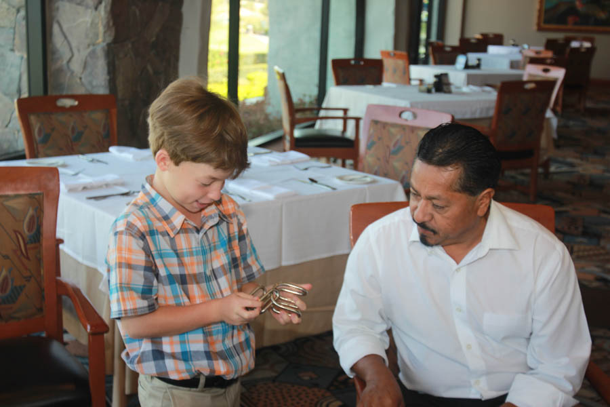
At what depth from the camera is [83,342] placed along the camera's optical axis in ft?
7.94

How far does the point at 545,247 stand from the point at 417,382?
460 mm

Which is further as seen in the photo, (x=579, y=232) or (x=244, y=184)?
(x=579, y=232)

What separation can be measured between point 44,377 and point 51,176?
1.88ft

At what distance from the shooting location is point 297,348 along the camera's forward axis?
9.45 feet

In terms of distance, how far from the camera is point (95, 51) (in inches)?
161

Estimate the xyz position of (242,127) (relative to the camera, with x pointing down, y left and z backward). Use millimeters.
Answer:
(-161, 134, -1405)

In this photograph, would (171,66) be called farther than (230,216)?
Yes

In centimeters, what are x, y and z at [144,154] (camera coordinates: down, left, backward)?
(-23, 74, -304)

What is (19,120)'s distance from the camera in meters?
3.15

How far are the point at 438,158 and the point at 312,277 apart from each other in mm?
1291

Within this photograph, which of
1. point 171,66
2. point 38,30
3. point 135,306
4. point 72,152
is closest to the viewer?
point 135,306

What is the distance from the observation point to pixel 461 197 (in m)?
1.50

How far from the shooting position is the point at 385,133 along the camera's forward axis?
346 cm

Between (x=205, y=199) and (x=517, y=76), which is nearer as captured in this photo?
(x=205, y=199)

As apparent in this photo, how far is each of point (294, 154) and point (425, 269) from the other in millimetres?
1646

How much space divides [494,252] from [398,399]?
0.41m

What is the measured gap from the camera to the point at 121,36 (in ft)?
13.7

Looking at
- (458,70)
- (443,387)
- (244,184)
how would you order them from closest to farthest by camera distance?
(443,387) → (244,184) → (458,70)

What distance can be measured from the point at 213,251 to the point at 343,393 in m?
1.26

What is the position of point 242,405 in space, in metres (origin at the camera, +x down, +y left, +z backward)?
(0.74, 0.23, -2.43)

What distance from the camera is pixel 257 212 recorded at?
2.40 metres

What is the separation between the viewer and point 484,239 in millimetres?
1559
